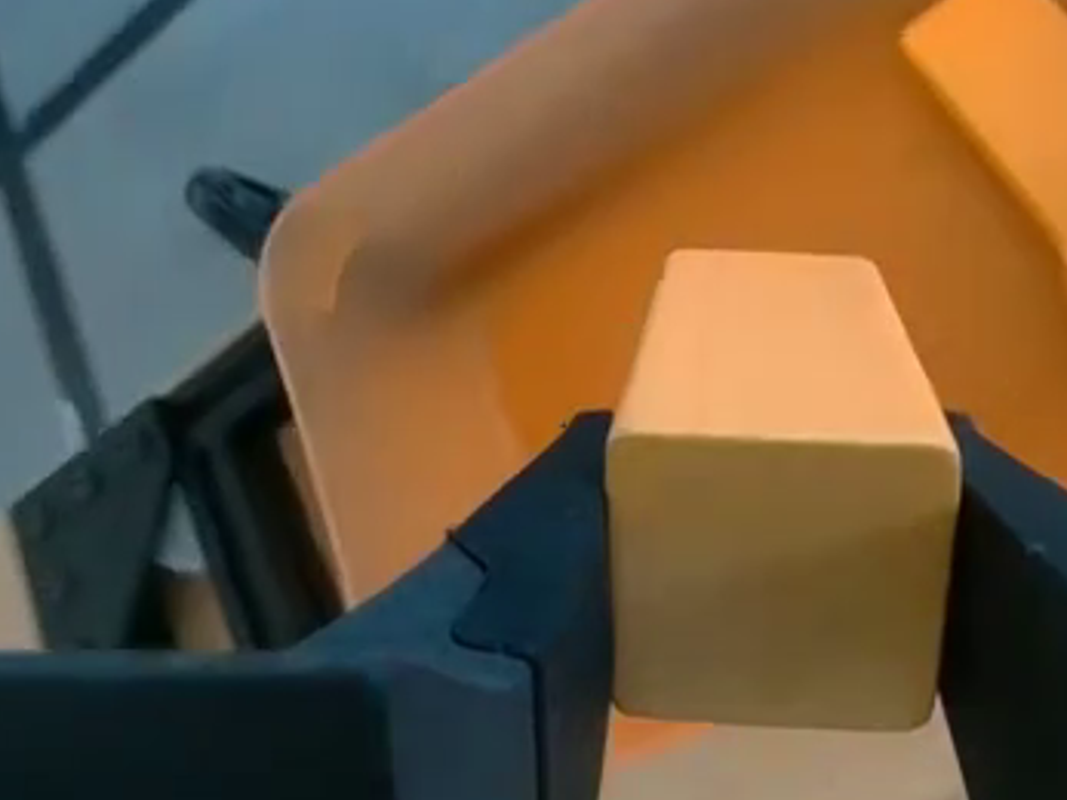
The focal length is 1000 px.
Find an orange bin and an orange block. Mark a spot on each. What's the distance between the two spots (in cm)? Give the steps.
Orange bin: pixel (419, 266), depth ≈ 25.1 cm
Orange block: pixel (779, 487), depth ≈ 8.7 cm
Difference across the image ≈ 7.7 cm
Depth difference = 25.1 − 8.7 = 16.4 cm
Straight-line distance = √(difference across the image² + depth difference²) = √(7.7² + 16.4²) = 18.1 cm
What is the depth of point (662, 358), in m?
0.105
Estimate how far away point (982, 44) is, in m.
0.219
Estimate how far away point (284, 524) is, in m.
0.261
